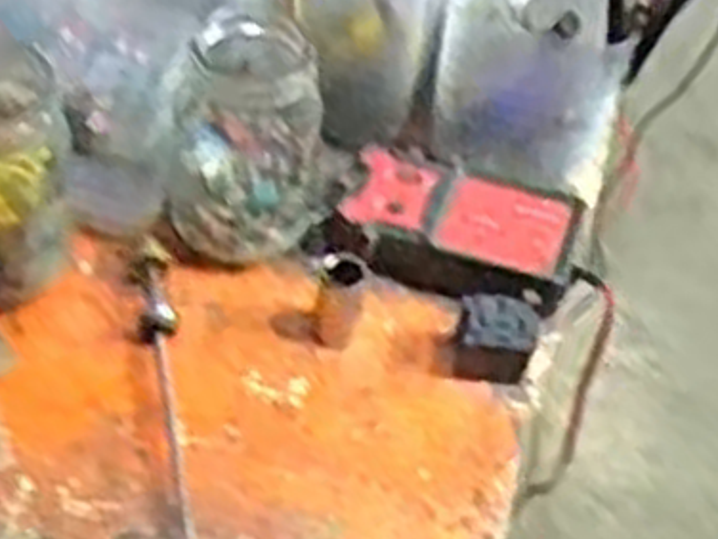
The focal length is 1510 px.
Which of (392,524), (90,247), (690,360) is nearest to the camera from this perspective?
(392,524)

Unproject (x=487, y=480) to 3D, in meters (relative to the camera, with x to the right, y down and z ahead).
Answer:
(0.051, 0.085, 0.608)

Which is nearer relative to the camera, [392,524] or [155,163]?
[392,524]

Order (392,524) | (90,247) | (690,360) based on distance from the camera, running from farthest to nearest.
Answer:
1. (690,360)
2. (90,247)
3. (392,524)

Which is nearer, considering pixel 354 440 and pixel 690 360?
pixel 354 440

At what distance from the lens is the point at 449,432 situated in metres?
0.625

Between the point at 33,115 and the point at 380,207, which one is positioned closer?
the point at 33,115

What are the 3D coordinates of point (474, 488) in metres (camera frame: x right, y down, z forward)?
(0.046, 0.087, 0.606)

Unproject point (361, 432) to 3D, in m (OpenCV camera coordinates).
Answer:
(0.001, 0.067, 0.621)

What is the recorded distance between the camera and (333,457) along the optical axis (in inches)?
24.14

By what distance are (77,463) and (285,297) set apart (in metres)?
0.123

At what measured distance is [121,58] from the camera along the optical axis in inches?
27.16

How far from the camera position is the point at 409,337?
0.658m

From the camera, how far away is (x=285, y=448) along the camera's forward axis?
2.016 ft

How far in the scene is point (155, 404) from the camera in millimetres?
616

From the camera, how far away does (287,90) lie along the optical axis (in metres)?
0.609

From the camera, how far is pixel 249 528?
0.587 m

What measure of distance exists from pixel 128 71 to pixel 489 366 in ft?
0.704

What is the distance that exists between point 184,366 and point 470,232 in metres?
0.141

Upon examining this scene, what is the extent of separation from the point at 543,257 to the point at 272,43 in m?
0.152

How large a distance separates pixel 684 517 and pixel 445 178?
23.13 inches

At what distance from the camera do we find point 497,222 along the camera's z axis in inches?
26.70

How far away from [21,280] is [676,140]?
2.628ft
